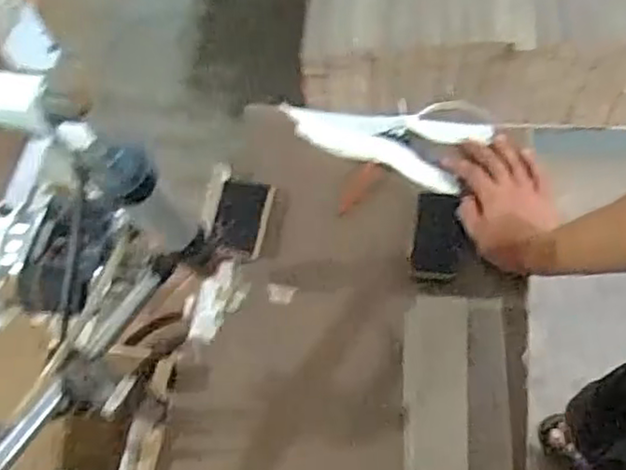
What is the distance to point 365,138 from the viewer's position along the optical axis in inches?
33.03

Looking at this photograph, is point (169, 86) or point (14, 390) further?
point (169, 86)

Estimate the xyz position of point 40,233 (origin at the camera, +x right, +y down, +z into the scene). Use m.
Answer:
(-0.305, -0.004, 0.782)

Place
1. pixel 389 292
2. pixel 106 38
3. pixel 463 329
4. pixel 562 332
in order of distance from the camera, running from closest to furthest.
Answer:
pixel 463 329 → pixel 389 292 → pixel 562 332 → pixel 106 38

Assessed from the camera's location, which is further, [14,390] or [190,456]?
[14,390]

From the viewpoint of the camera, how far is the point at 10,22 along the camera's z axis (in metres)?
1.677

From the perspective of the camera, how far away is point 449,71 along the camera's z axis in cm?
146.6

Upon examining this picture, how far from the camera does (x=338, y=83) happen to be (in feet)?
4.998

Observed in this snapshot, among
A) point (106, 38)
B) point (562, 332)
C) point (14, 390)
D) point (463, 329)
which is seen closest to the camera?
point (463, 329)

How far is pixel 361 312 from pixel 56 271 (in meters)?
0.345

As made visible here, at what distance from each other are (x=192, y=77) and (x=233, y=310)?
1411 millimetres

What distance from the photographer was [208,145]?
1.860 m

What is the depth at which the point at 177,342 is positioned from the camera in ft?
2.489

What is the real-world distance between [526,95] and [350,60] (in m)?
0.453

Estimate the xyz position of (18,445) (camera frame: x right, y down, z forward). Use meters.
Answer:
(-0.250, 0.179, 0.606)

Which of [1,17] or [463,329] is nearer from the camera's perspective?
[463,329]

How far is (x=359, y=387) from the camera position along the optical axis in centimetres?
73.3

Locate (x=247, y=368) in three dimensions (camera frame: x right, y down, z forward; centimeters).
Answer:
(-7.0, 14.6, 74.1)

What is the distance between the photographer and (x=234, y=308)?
772 mm

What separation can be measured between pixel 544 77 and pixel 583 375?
72.5 centimetres

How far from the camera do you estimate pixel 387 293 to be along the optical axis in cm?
76.0

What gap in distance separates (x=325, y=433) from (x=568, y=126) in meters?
1.291

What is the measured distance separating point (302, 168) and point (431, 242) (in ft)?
0.624
